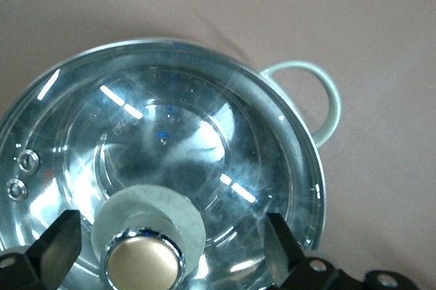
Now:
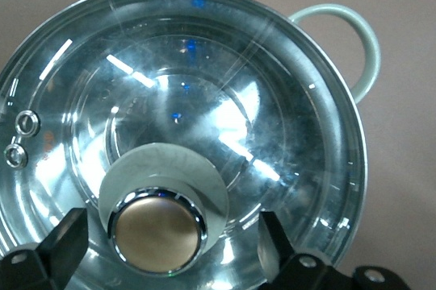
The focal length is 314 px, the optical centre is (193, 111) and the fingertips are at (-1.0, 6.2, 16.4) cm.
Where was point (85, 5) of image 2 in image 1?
[86, 56]
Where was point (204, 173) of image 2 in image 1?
[185, 211]
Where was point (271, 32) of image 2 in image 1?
[247, 85]
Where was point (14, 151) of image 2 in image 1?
[15, 186]
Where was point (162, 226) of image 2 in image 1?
[147, 261]
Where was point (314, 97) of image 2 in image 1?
[283, 140]
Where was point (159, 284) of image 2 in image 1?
out of view
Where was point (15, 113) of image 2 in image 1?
[16, 150]
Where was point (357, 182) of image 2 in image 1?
[318, 207]
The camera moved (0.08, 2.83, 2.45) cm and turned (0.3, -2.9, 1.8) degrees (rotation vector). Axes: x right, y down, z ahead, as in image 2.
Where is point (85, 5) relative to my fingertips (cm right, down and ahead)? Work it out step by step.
Same point in image 1: (86, 56)
Lens distortion: small
Corrected for the turn = (86, 56) rotated by (-0.3, 2.9, -1.8) degrees = (102, 62)
Parallax in y = 62 - 5 = 57 px
Pixels from centre = 62 - 111 = -49 px
Depth = (focal length * move down - pixels from centre * move ahead) / parallax = (314 * 2.83 - (-49) * 2.45) / 57 = (888.62 - (-120.05)) / 57 = 1008.67 / 57 = 17.7 cm
Right of the camera = (x - centre x) * depth / focal length = (85 - 193) * 17.7 / 314 = -6.1 cm
Down from the camera = (y - centre y) * depth / focal length = (5 - 111) * 17.7 / 314 = -6.0 cm
Offset = (right, down, depth) - fingertips = (-6.1, -6.0, 17.7) - (-1.0, 6.2, 16.4) = (-5.1, -12.2, 1.3) cm
Would the fingertips close on that exact spot? no
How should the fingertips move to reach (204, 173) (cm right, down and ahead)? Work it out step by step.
Same point in image 1: (185, 211)
Lens distortion: small
Corrected for the turn = (185, 211) rotated by (-0.3, 2.9, -1.8) degrees = (204, 213)
Parallax in y = 213 - 173 = 40 px
Pixels from centre = 213 - 111 = 102 px
Depth = (focal length * move down - pixels from centre * move ahead) / parallax = (314 * 2.83 - 102 * 2.45) / 40 = (888.62 - 249.9) / 40 = 638.72 / 40 = 16.0 cm
Right of the camera = (x - centre x) * depth / focal length = (204 - 193) * 16.0 / 314 = 0.6 cm
Down from the camera = (y - centre y) * depth / focal length = (173 - 111) * 16.0 / 314 = 3.2 cm
Offset = (right, down, depth) - fingertips = (0.6, 3.2, 16.0) - (-1.0, 6.2, 16.4) = (1.6, -3.0, -0.4) cm
Would the fingertips close on that exact spot? no
